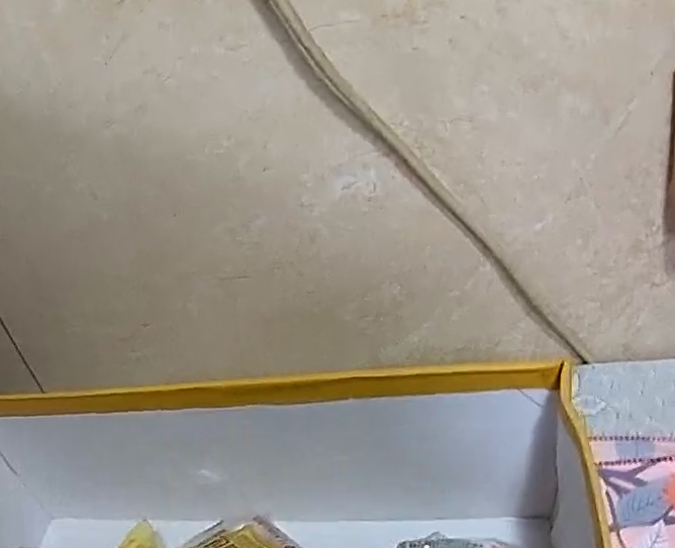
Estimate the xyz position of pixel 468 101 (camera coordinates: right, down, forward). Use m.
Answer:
(0.071, -0.097, 0.329)

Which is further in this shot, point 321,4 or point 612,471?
point 612,471

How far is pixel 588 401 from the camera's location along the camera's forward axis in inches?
15.17

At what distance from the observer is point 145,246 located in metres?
0.39

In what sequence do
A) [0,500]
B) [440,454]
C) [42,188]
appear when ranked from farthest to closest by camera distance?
[42,188]
[0,500]
[440,454]

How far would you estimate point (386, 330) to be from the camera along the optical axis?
0.42 m

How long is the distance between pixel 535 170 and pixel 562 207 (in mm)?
31

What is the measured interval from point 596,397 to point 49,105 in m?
0.39

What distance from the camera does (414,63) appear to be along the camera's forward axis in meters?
0.32

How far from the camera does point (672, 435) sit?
34.6cm

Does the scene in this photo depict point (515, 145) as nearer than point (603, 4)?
No

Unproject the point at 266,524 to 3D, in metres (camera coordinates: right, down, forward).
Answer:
(-0.035, 0.124, 0.290)

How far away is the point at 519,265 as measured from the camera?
384mm

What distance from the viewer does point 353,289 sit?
15.85 inches

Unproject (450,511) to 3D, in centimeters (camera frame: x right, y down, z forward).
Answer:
(6.2, 12.5, 31.1)

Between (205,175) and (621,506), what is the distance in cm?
30.9

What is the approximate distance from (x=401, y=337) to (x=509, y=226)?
0.11m

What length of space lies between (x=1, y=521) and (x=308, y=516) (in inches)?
7.42

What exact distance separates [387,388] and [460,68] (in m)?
0.18

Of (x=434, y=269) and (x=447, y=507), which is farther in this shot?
(x=434, y=269)

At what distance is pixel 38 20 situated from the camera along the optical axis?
30.5 centimetres

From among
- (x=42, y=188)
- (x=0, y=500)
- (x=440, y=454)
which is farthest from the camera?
(x=42, y=188)

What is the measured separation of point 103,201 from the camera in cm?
37.2
